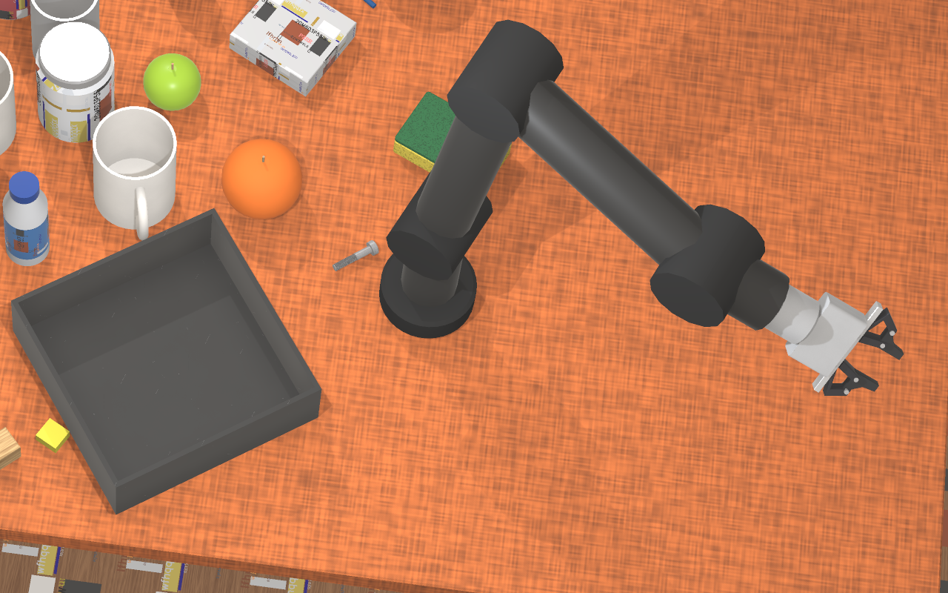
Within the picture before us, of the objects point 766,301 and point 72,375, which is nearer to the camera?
point 766,301

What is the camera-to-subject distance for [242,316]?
343.3 centimetres

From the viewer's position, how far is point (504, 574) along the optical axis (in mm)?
3339

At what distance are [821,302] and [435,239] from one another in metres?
0.42

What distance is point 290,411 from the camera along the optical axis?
334.1 cm

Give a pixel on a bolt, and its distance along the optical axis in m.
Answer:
[358, 255], 3.467 m

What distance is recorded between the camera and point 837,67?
363.2 centimetres

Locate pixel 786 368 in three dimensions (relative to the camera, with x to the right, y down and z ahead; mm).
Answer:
(322, 74, 3468)

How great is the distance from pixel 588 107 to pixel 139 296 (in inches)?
20.70

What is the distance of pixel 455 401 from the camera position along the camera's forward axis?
3417 mm

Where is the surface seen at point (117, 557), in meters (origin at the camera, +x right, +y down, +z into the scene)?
(-0.433, 0.316, 4.090)

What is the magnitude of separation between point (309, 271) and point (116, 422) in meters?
0.26

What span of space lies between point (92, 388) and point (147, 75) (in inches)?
13.59

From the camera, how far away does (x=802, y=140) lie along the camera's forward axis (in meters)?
3.59

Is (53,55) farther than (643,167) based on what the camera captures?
Yes

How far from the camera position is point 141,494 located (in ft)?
10.89

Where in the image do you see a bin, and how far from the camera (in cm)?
(165, 360), 340.4 cm

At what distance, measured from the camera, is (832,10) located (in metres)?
3.66
